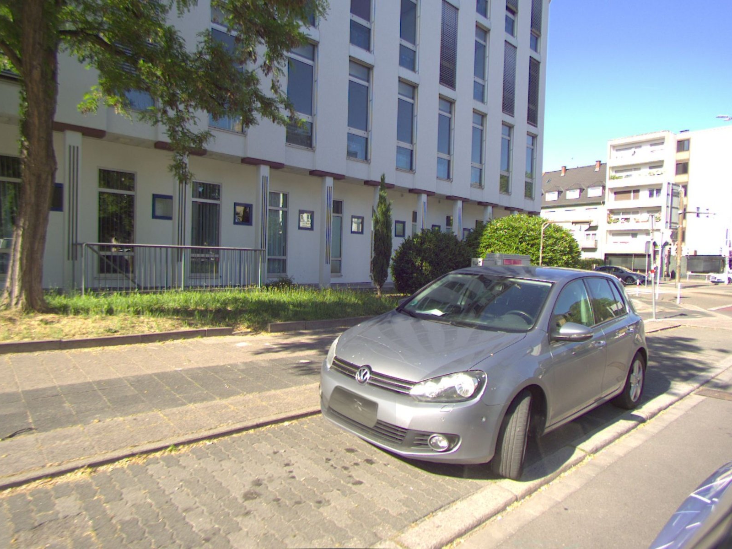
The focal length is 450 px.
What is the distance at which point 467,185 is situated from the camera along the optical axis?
19.5 metres

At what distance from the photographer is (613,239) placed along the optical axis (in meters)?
64.6

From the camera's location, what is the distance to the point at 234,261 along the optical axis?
13.6m

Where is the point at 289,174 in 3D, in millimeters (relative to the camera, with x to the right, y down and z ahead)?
(-2516, -3152, 14800)

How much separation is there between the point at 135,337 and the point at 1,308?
76.3 inches

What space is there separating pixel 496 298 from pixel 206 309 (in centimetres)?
521

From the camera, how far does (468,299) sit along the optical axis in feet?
17.7

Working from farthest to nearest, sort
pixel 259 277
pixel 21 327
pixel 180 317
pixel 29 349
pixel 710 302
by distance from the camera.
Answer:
pixel 710 302
pixel 259 277
pixel 180 317
pixel 21 327
pixel 29 349

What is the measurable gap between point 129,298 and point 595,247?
68783mm

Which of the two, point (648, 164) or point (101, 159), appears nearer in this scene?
point (101, 159)

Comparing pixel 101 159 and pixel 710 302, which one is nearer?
pixel 101 159

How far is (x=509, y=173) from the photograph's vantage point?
22166mm

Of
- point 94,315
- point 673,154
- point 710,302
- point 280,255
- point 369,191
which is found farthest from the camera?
point 673,154

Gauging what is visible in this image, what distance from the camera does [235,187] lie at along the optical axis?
44.2ft

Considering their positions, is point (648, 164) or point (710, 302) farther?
point (648, 164)

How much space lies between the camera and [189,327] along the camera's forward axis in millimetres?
6975

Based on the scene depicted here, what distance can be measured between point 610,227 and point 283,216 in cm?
6125

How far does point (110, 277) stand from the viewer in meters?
11.2

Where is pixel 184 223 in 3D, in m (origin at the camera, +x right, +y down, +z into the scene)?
(-5.02, -1.35, 12.25)

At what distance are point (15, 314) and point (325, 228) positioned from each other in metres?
9.22

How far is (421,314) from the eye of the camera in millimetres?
4328

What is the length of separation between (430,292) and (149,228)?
958 cm

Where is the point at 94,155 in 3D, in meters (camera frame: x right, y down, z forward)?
(-6.70, -2.82, 10.83)
